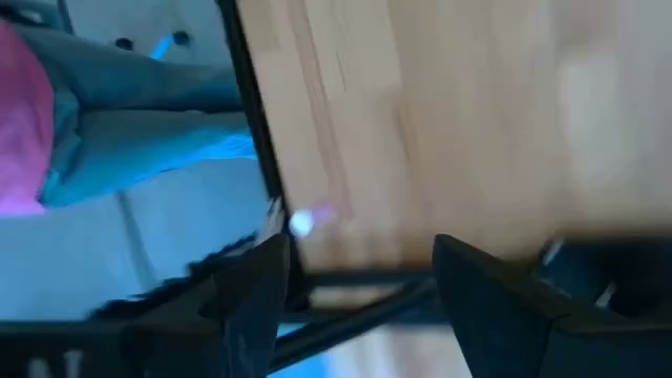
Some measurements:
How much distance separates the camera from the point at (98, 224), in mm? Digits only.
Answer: 1925
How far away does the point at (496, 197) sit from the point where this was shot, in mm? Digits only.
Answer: 358
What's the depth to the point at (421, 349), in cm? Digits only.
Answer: 43.1
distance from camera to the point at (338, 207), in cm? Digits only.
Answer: 44.5
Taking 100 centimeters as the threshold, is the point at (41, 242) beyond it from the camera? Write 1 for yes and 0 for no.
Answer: 1
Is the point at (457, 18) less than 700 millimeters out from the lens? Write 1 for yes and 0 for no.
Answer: 1
